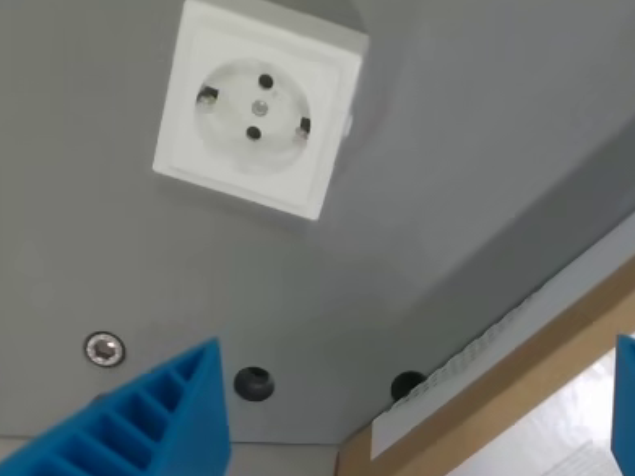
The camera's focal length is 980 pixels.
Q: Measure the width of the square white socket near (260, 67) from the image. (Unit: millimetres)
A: 63mm.
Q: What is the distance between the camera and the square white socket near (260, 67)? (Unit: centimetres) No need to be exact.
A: 35cm.
